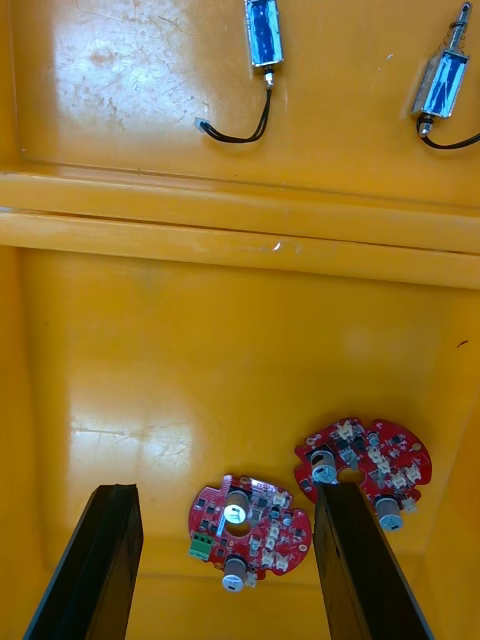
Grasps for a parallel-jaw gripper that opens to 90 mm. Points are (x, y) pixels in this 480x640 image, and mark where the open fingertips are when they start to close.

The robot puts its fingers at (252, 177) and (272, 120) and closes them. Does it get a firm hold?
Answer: No

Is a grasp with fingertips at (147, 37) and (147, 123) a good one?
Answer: No

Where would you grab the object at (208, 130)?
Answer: [[227, 165], [234, 109]]

